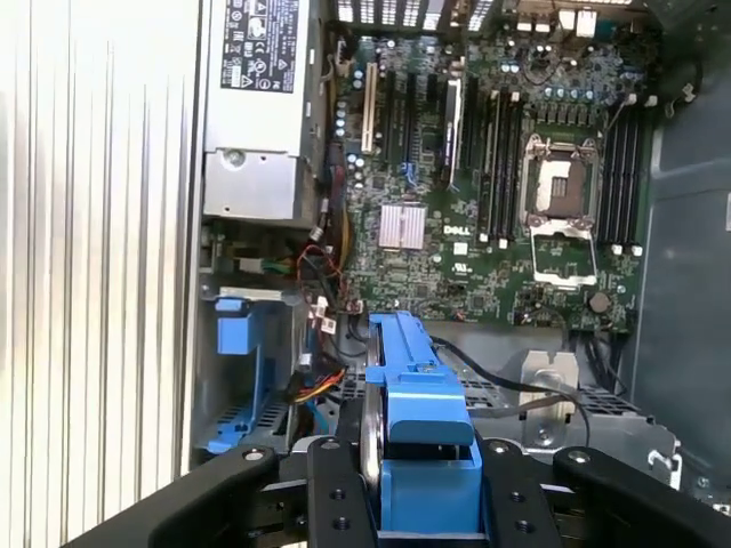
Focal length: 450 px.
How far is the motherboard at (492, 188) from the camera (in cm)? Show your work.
Real span ≈ 29.3 cm
Opposite edges: (487, 322), (498, 30)
Apparent span = √((498 − 487)² + (322 − 30)²) = 292 px
Depth = focal length × real span / apparent span = 450 × 29.3 / 292 = 45.2 cm
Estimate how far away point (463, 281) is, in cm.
45.8
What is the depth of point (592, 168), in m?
0.450
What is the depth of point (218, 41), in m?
0.302
